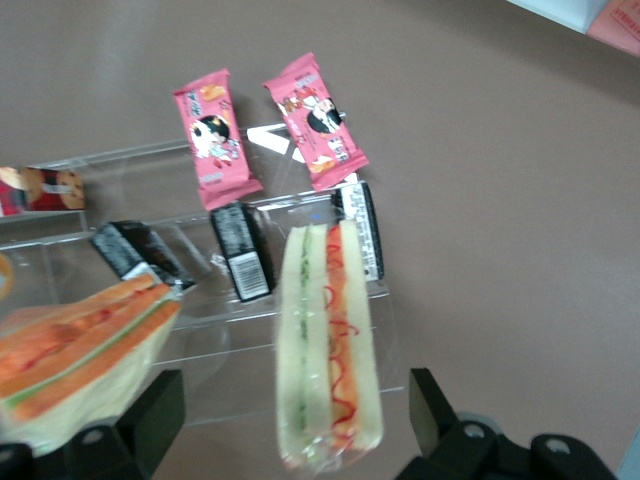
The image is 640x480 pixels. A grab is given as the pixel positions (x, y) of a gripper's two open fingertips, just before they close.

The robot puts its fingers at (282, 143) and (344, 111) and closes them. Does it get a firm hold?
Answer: Yes

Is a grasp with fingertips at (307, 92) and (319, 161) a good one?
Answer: No

